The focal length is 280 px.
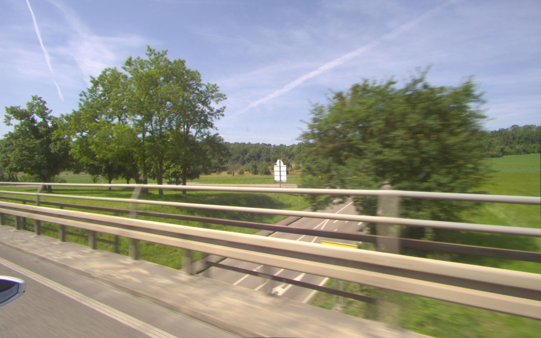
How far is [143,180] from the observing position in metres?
35.6

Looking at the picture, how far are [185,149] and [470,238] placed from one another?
26.6m

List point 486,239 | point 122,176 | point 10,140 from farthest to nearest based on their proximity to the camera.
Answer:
1. point 122,176
2. point 10,140
3. point 486,239

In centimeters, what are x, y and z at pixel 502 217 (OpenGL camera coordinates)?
(1457, -263, -1740)

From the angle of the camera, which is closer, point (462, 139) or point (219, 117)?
point (462, 139)

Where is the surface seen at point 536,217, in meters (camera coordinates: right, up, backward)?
(15.03, -2.37, -15.67)

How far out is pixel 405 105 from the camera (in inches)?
389

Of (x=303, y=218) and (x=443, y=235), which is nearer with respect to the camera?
(x=443, y=235)

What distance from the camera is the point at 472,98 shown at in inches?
362

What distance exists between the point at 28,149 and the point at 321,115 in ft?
132

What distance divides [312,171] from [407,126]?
199 inches

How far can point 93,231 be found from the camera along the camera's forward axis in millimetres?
5318

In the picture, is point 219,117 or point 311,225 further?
point 219,117

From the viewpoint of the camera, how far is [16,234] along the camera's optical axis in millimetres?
6850

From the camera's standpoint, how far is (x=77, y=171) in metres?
48.6

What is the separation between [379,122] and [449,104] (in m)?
2.72

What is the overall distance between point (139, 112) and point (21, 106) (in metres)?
20.1

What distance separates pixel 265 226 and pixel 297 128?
59.0ft

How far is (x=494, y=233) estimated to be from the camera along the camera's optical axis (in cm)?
1415

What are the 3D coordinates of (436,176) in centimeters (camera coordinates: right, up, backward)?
(568, -6, -950)

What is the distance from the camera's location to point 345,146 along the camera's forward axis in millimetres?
13060

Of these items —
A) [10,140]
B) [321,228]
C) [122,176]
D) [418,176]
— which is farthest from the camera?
[122,176]

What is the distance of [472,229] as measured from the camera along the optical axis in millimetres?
15311
